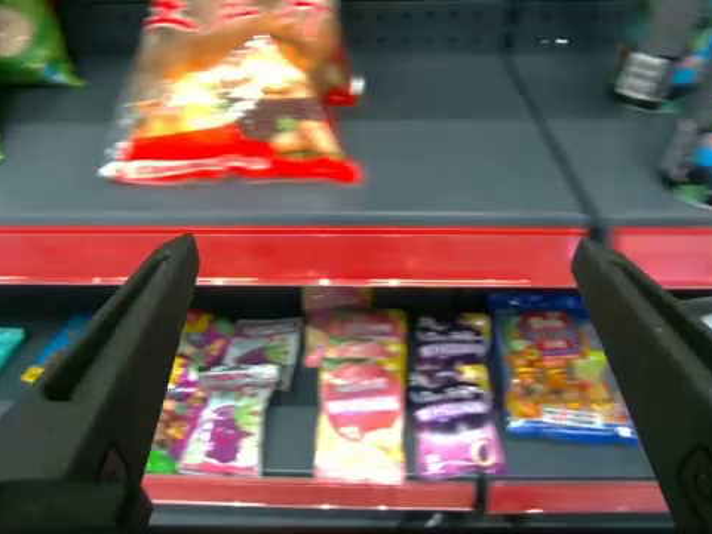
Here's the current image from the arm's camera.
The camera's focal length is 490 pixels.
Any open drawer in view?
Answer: No
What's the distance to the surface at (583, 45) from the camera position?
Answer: Close to 52.6 centimeters.
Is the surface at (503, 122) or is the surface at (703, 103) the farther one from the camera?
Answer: I think the surface at (503, 122).
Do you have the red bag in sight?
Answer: Yes
